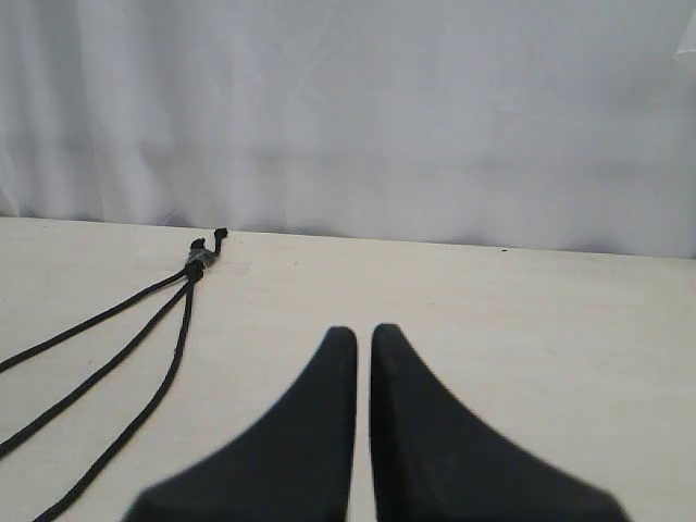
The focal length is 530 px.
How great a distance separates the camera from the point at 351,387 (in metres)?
0.09

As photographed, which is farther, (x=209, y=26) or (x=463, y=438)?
(x=209, y=26)

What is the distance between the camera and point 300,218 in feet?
2.51

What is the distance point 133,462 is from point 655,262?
2.165 feet

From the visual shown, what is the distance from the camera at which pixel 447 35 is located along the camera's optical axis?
2.090ft

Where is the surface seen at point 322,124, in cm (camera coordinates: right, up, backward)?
(-3.2, 15.1, -70.1)

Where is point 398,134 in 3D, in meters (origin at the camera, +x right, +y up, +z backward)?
(0.067, 0.137, -0.696)

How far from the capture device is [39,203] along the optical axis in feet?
2.60

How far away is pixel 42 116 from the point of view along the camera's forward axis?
734 millimetres

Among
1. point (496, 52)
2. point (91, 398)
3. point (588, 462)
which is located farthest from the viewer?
point (496, 52)

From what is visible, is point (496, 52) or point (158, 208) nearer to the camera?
point (496, 52)

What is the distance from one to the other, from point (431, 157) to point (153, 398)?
1.461ft

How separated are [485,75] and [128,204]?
522mm

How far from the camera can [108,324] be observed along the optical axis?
541 mm

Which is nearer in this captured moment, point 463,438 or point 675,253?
point 463,438

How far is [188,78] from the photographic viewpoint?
27.24 inches

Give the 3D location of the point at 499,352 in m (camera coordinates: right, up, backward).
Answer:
(0.146, -0.107, -0.512)

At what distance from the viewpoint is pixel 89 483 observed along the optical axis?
1.193 feet

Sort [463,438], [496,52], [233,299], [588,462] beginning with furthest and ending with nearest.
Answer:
[496,52] → [233,299] → [588,462] → [463,438]

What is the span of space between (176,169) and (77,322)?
0.28m

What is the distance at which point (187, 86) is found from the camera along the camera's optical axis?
0.70m

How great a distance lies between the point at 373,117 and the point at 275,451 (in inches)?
25.62

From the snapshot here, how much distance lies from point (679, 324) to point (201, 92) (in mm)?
621
